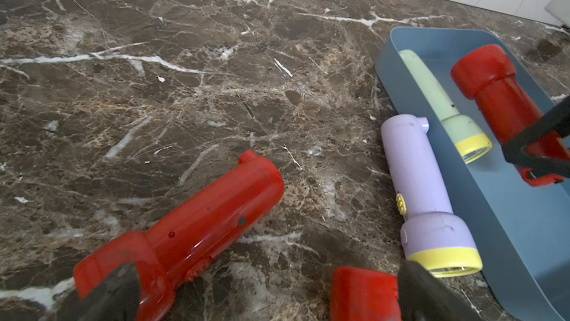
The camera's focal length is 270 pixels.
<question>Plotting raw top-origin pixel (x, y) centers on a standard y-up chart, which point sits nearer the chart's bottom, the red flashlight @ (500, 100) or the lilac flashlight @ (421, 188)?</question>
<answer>the red flashlight</answer>
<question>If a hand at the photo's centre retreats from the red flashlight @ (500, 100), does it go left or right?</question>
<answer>left</answer>
